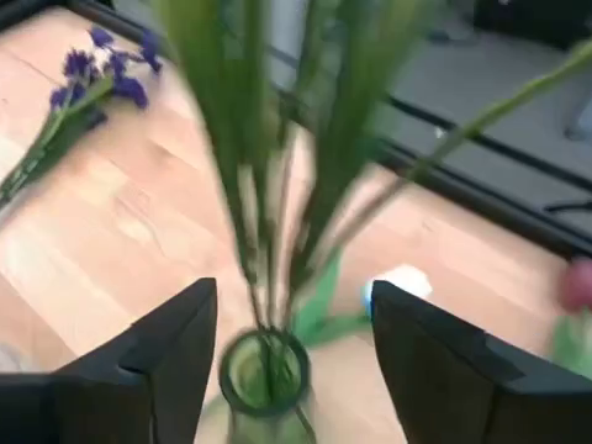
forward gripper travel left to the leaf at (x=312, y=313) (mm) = 148
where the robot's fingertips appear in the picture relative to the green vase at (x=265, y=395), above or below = above
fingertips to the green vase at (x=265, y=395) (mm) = 8 left / 64 down / 29 forward
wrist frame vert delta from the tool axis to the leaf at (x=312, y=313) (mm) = 104 down
